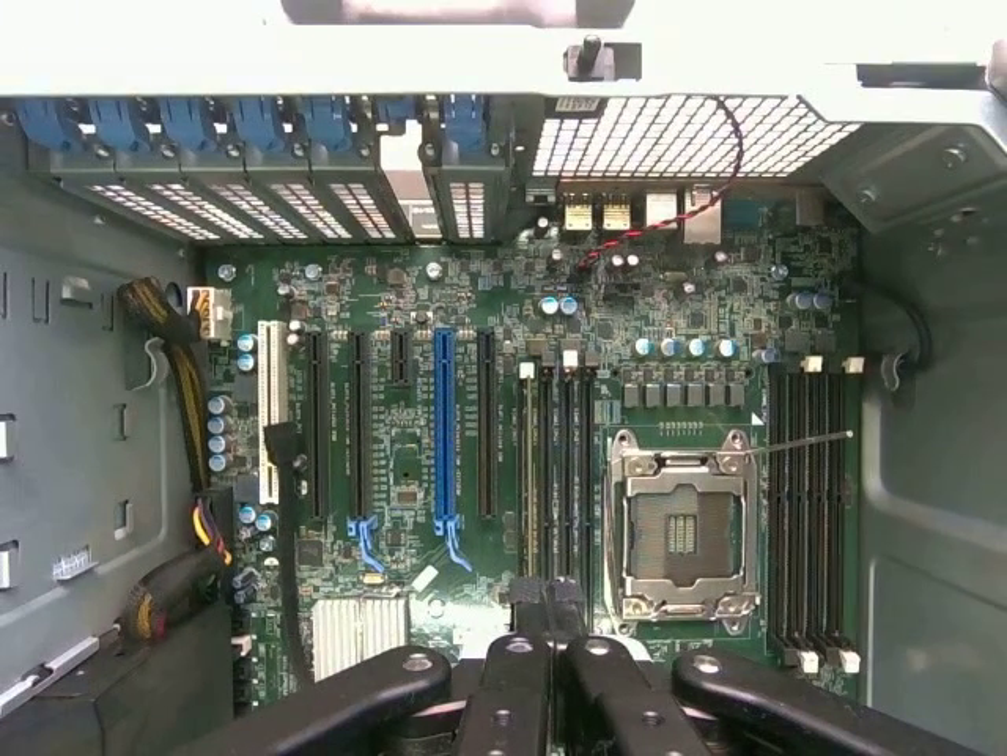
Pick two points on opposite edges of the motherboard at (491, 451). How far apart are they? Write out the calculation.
Real span ≈ 31.4 cm
Opposite edges: (213, 457), (855, 445)
Span in the image = √((855 - 213)² + (457 - 445)²) = 642 px
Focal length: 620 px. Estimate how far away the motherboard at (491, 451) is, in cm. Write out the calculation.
Depth = focal length · real span / span in the image = 620 · 31.4 / 642 = 30.3 cm
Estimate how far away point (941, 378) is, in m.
0.26
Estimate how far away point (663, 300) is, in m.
0.30
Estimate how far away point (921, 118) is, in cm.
17.1
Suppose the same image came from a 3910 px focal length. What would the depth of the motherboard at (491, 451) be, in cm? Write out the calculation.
Depth = focal length · real span / span in the image = 3910 · 31.4 / 642 = 191.2 cm
